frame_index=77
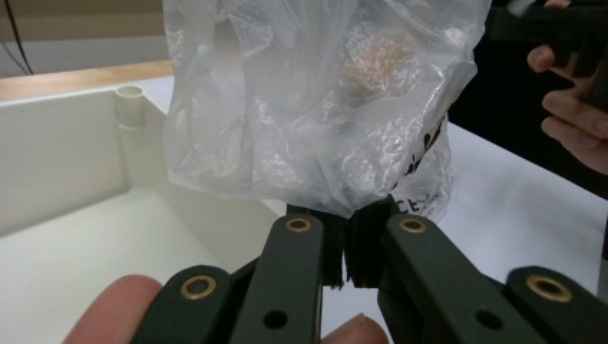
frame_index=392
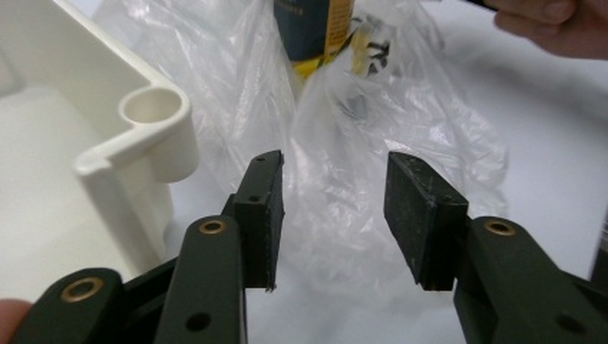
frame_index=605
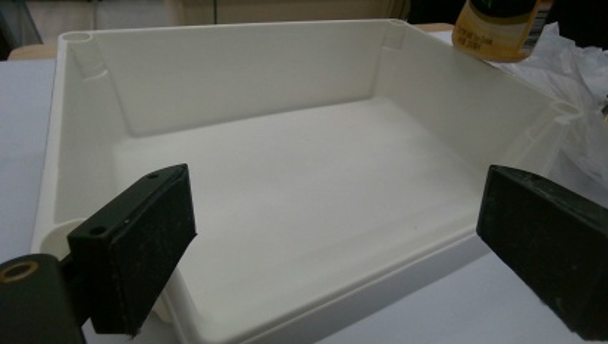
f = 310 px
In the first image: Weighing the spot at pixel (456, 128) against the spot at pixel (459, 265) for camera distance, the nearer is the spot at pixel (459, 265).
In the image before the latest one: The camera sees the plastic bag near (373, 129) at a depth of 20.9 cm.
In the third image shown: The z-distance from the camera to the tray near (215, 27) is 24.6 cm.
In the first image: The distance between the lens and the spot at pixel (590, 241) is 30.5 cm.
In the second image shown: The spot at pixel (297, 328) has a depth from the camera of 13.0 cm.
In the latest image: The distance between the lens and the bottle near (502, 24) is 21.6 cm.
